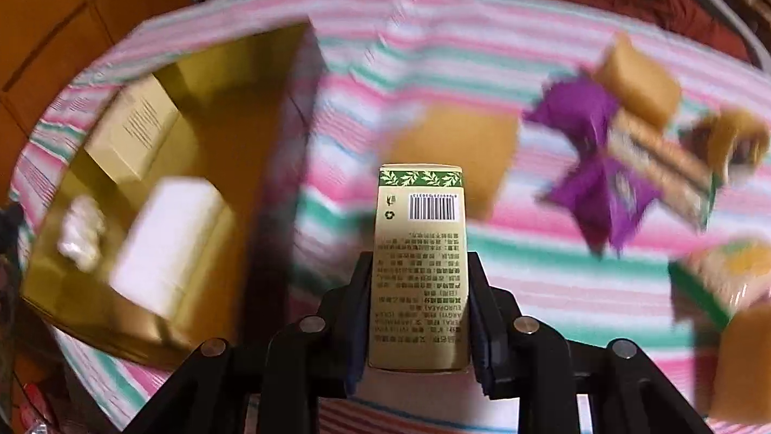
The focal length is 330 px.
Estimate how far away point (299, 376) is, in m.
0.06
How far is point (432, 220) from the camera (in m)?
0.11
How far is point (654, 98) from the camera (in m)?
0.20
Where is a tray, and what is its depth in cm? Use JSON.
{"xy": [252, 98], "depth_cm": 28.8}
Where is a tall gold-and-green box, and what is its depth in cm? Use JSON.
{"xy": [423, 259], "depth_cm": 10.7}
